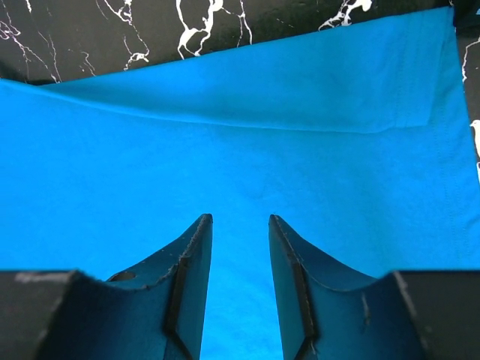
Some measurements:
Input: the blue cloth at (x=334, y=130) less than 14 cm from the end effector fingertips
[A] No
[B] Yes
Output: [B] Yes
